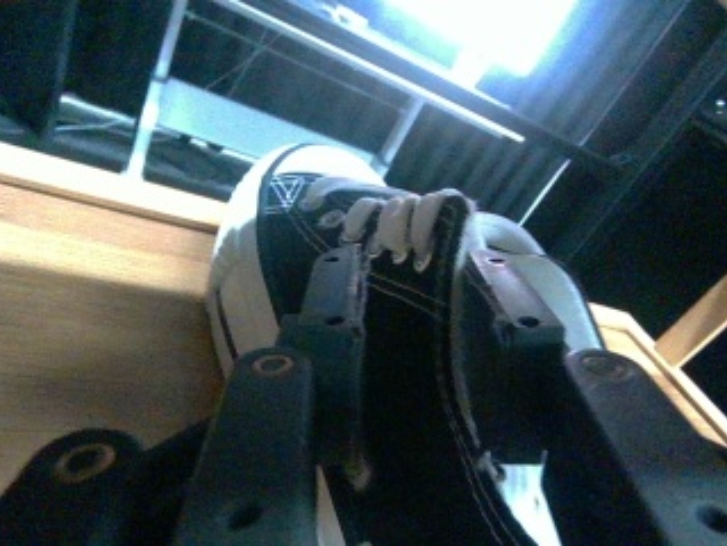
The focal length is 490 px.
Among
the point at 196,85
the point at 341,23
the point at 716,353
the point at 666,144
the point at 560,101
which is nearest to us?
the point at 341,23

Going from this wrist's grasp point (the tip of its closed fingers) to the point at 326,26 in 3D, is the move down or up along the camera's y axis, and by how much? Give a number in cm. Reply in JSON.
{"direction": "up", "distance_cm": 47.1}

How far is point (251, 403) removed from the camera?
64 millimetres

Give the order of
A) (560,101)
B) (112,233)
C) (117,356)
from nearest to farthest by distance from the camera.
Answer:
(117,356) < (112,233) < (560,101)

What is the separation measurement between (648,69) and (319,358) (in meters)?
1.426

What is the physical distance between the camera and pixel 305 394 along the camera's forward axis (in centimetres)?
6.6

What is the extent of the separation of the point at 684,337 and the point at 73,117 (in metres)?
1.835

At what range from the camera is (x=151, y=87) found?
136.8 centimetres

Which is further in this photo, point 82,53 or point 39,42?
point 82,53

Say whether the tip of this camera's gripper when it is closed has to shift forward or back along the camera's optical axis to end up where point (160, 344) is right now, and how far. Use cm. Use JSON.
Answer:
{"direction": "forward", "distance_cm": 3.8}

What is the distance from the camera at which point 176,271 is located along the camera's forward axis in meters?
0.180

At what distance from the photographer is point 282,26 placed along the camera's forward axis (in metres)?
0.911

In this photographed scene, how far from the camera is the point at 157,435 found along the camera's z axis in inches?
5.06

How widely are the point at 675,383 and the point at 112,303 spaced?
0.332 m

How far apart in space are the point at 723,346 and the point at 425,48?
990mm

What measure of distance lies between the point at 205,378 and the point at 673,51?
1.408 metres

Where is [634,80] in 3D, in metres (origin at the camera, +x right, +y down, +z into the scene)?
(0.678, -0.479, 1.223)

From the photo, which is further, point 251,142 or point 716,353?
point 251,142

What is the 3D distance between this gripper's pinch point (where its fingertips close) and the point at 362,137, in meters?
1.759

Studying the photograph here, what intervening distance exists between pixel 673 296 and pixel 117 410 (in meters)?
1.322

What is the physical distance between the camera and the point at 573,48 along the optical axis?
1.287m

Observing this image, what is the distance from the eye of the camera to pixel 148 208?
197mm

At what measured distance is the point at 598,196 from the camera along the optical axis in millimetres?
1322

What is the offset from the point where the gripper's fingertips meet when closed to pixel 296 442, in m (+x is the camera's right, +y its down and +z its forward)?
(-0.018, 0.012, -0.055)

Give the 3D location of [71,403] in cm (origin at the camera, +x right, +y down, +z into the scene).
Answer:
(-7.4, 3.3, 12.4)

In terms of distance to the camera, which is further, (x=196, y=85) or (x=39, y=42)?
(x=196, y=85)

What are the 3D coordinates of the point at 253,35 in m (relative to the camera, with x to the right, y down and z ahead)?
(-0.344, -0.742, 1.536)
